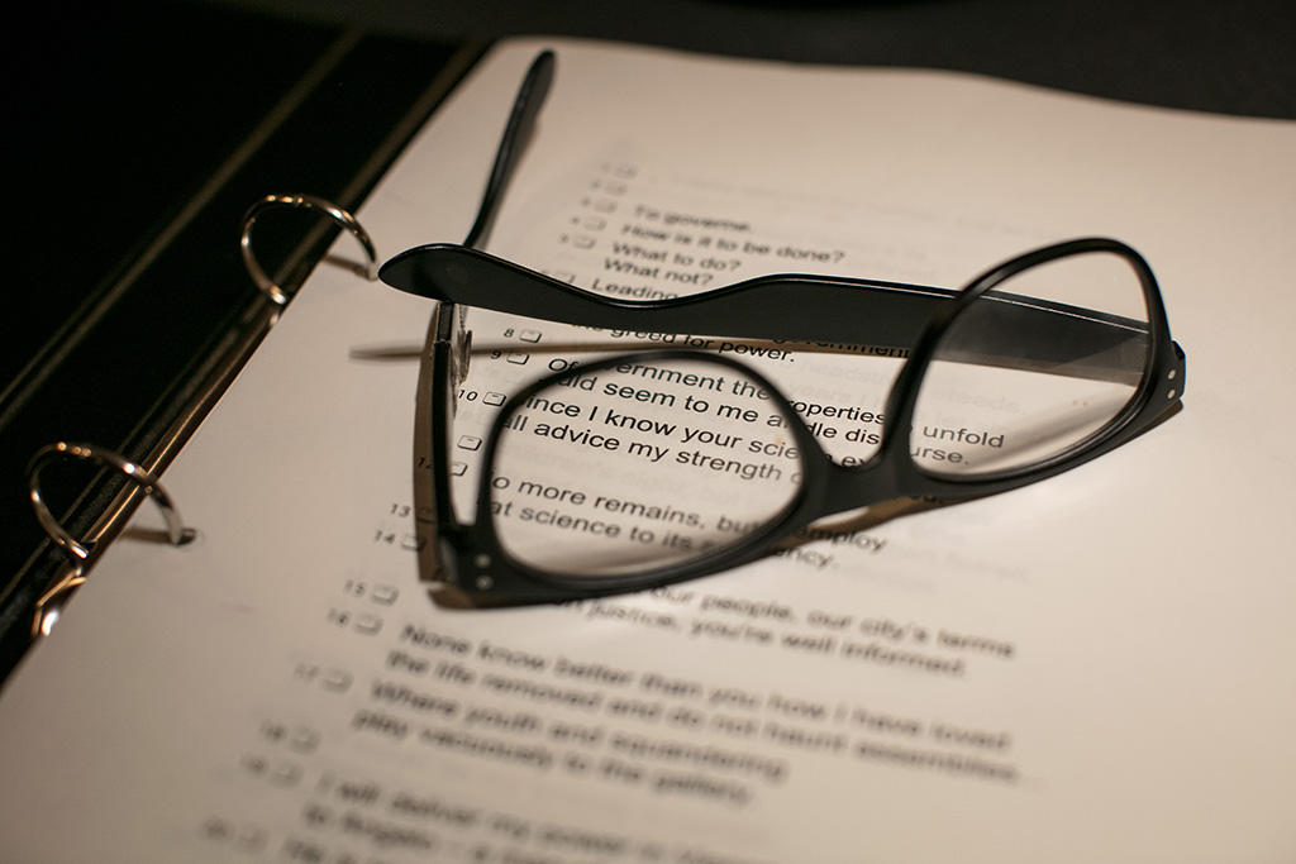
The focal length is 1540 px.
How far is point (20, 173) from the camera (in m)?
0.326
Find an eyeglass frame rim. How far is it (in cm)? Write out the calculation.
Position in the image: (815, 461)
Edges: (437, 528), (1183, 357)
Apparent size = √((1183 − 437)² + (528 − 357)²) = 765 px
True size ≈ 12.6 cm
Distance from the camera = focal length × true size / apparent size = 1540 × 12.6 / 765 = 25.4 cm
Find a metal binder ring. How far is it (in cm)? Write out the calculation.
Position in the image: (119, 466)
Edges: (28, 478), (196, 531)
Apparent size = √((196 − 28)² + (531 − 478)²) = 176 px
True size ≈ 2.9 cm
Distance from the camera = focal length × true size / apparent size = 1540 × 2.9 / 176 = 25.4 cm
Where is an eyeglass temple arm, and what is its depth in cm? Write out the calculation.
Position in the image: (784, 311)
Edges: (379, 275), (1146, 342)
Apparent size = √((1146 − 379)² + (342 − 275)²) = 770 px
True size ≈ 14.1 cm
Distance from the camera = focal length × true size / apparent size = 1540 × 14.1 / 770 = 28.2 cm
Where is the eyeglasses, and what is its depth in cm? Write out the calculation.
Position in the image: (756, 434)
Edges: (432, 447), (1183, 357)
Apparent size = √((1183 − 432)² + (447 − 357)²) = 756 px
True size ≈ 13.3 cm
Distance from the camera = focal length × true size / apparent size = 1540 × 13.3 / 756 = 27.1 cm
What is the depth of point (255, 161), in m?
0.334
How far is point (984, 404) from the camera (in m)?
0.278
